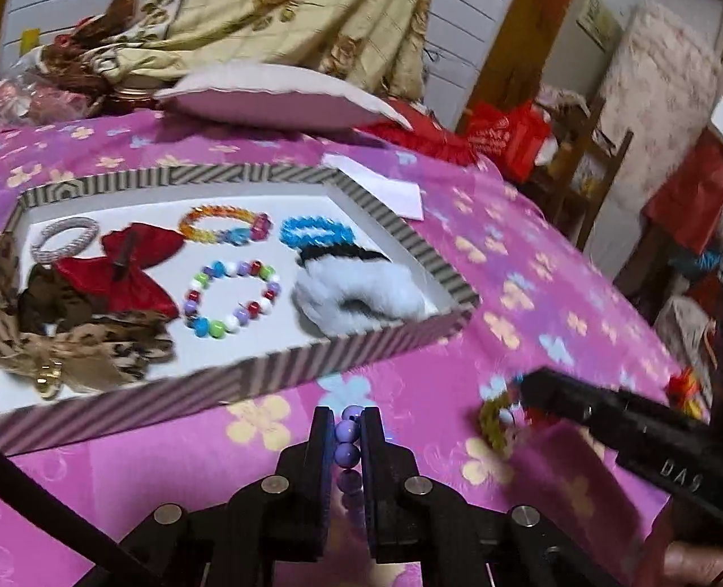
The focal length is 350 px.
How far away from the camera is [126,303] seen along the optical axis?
16.0 cm

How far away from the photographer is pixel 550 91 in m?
1.095

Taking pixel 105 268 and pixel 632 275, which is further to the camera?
pixel 632 275

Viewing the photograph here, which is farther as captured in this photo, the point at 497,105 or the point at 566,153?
the point at 497,105

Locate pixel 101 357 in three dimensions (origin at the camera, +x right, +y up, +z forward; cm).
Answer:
(-12.5, -2.8, 13.1)

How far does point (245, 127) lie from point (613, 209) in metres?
1.613

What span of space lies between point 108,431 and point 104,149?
0.416m

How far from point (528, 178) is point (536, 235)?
0.727 meters

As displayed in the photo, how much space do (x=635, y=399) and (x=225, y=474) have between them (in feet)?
0.758

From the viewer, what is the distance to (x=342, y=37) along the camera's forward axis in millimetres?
796

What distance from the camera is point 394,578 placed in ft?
0.382

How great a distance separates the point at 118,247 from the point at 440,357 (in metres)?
0.243

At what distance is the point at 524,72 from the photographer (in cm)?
117.3

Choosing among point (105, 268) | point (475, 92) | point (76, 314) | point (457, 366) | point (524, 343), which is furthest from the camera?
point (475, 92)

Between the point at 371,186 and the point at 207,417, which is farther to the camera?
the point at 371,186

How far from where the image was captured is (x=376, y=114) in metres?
0.544

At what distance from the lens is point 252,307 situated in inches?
8.11

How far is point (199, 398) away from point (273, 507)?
0.092 m

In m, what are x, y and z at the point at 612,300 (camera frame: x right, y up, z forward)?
(0.468, -0.001, 0.525)

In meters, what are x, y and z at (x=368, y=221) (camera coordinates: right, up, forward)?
(0.008, 0.072, 0.342)

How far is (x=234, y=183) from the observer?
31.5cm

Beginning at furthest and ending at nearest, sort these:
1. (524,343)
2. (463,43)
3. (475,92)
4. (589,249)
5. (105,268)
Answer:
(589,249), (475,92), (463,43), (524,343), (105,268)

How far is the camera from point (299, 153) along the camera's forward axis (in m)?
0.495
